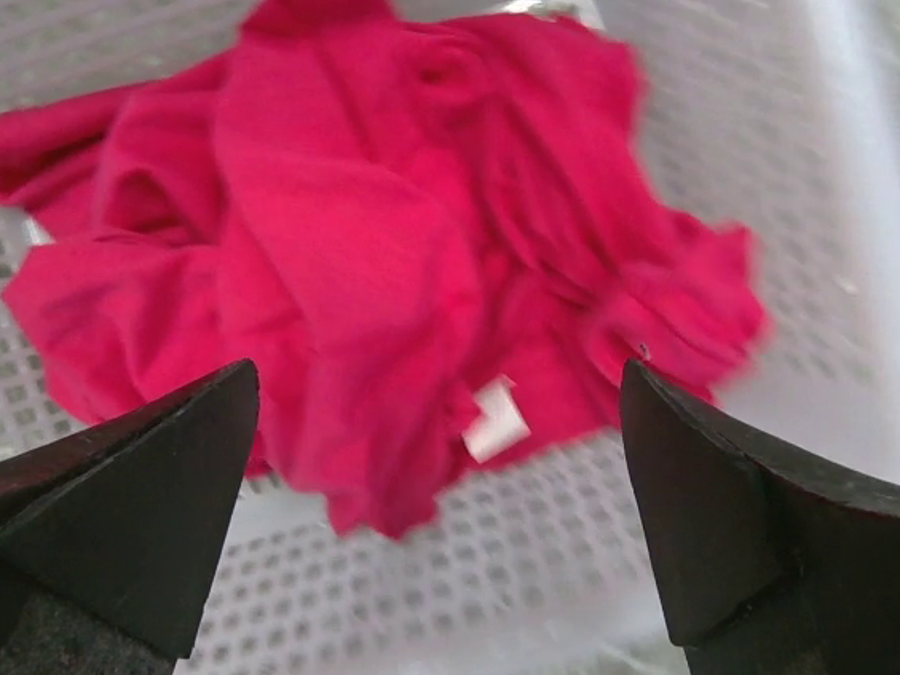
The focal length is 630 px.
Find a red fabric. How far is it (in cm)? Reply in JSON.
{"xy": [393, 211], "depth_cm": 23.0}
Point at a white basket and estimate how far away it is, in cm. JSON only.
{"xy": [773, 134], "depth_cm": 20.1}
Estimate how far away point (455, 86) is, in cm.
24.5
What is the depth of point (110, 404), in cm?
23.5
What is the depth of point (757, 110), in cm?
20.5
